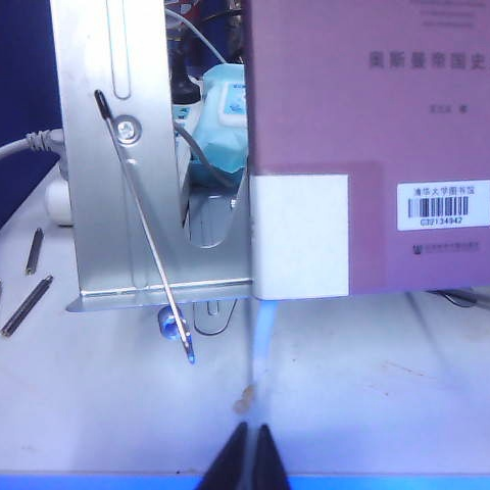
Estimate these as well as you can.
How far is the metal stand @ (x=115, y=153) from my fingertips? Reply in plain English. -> 116 mm, roughly.
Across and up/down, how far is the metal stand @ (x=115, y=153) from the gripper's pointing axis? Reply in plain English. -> It's 57 mm to the left and 27 mm up in the gripper's frame.
